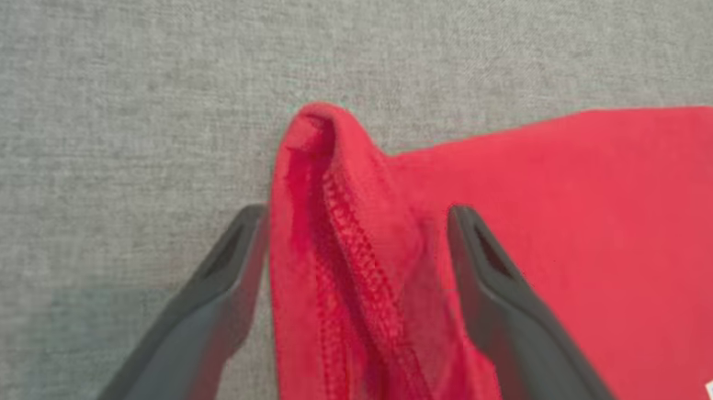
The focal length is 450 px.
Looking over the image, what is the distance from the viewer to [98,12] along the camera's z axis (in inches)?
4.31

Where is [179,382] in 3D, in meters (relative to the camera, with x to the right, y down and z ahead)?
(-0.027, 0.028, 0.067)

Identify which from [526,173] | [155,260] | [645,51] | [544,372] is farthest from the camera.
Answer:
[645,51]

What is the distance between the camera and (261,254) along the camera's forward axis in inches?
3.95

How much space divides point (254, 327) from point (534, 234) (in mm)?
88

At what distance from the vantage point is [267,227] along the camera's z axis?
0.355 ft

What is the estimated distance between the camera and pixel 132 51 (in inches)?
4.34

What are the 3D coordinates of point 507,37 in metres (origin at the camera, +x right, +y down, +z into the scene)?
(0.052, -0.056, 0.155)

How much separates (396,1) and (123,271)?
11.1cm

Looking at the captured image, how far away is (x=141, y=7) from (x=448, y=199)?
0.10 m

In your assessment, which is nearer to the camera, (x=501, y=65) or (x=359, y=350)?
(x=359, y=350)

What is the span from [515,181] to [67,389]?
0.13 meters

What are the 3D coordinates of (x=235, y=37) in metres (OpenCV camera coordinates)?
(-0.033, -0.044, 0.120)

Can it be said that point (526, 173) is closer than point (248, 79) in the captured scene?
No

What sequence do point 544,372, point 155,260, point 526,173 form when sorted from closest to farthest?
point 544,372 → point 155,260 → point 526,173

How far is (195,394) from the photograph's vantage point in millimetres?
69

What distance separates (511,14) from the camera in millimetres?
158

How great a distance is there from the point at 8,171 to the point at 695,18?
0.26 m

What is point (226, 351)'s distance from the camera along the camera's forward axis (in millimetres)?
81

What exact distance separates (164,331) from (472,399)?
0.08 meters

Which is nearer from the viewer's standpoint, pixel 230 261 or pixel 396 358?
pixel 230 261

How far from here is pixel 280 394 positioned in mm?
107

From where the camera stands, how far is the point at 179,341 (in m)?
0.07
